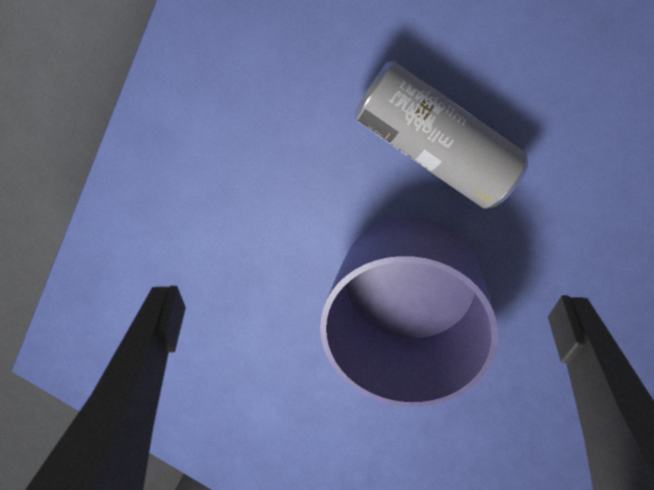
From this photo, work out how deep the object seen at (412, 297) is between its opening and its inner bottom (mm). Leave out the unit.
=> 92
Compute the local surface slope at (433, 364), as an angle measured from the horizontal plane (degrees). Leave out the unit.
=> 88
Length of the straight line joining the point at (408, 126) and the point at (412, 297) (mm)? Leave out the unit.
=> 177
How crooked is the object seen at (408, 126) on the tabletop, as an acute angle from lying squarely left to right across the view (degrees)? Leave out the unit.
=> 32
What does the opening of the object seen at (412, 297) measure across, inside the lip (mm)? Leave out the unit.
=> 127
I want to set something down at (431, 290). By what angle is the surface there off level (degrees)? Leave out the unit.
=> 0
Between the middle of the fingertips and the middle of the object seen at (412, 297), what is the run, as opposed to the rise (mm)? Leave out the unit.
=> 147
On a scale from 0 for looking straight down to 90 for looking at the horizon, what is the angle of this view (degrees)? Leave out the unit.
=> 25
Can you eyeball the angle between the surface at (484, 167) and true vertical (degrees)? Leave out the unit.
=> 83
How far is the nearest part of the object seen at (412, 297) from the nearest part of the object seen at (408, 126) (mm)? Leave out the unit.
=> 36
